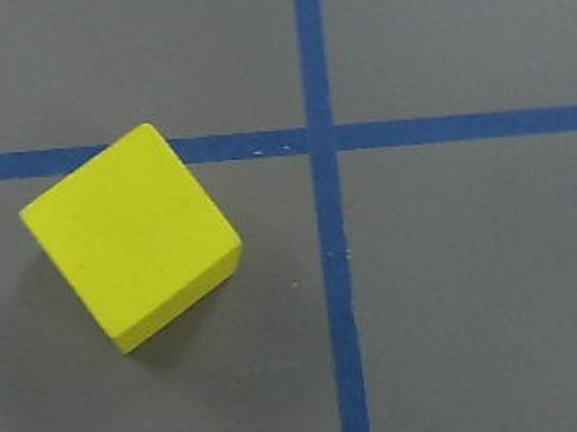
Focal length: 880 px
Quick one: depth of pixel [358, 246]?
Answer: 32.4 centimeters.
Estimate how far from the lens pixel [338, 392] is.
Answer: 31.1 centimeters.
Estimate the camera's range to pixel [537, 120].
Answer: 34.2 centimeters.
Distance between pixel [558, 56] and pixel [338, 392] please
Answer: 15.5 centimeters.
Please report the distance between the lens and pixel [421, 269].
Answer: 32.4 centimeters.
